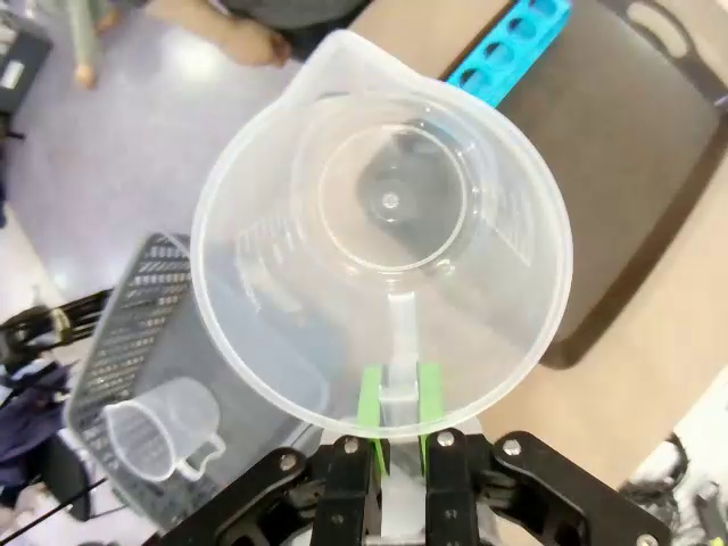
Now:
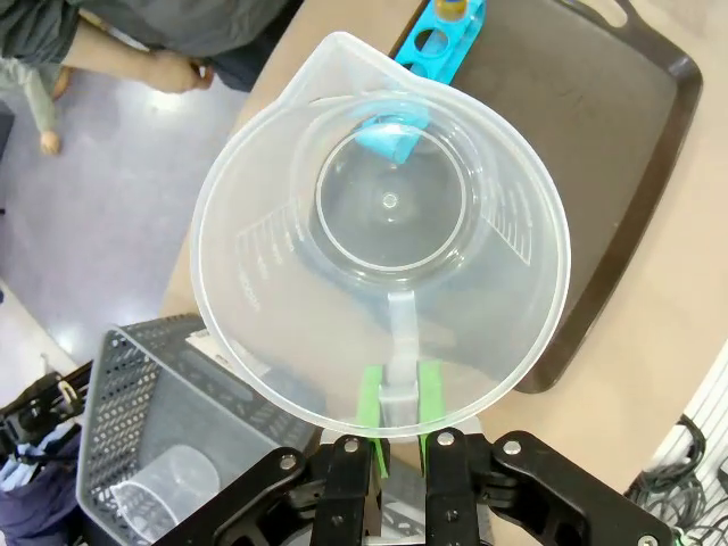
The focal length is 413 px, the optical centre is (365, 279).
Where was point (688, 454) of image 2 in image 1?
[671, 474]
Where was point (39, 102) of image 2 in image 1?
[83, 34]
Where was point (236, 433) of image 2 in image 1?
hidden
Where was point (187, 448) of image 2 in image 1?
[191, 382]
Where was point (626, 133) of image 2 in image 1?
[670, 150]
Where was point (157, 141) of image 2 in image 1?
[194, 93]
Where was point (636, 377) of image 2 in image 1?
[647, 376]
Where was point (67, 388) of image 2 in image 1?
[61, 316]
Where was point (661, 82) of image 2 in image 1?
[706, 113]
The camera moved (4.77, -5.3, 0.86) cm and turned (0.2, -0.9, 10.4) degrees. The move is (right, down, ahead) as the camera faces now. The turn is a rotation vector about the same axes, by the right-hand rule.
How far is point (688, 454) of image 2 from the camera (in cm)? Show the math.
In image 1: (671, 474)
Lens distortion: too large to triangulate
Estimated depth ≈ 47.3 cm
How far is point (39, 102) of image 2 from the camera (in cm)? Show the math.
In image 1: (83, 34)
Lens distortion: too large to triangulate
Estimated depth ≈ 132.9 cm
